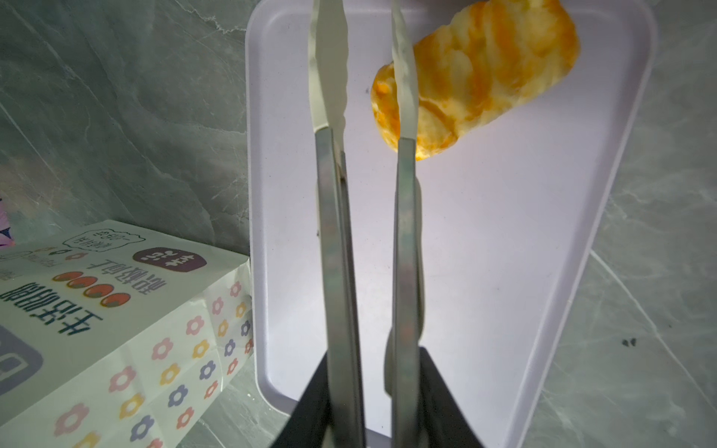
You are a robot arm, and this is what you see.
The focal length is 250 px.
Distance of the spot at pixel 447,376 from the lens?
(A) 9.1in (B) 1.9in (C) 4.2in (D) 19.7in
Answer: (A) 9.1in
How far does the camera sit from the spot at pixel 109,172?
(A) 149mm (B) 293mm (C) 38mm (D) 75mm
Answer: (B) 293mm
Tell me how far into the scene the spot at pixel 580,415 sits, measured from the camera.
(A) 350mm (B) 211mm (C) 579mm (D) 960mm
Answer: (B) 211mm
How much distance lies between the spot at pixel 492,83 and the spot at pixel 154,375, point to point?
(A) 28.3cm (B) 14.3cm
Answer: (A) 28.3cm
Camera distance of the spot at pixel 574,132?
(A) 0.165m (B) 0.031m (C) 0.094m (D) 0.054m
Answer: (A) 0.165m
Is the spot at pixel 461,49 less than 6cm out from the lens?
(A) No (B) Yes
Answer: (A) No
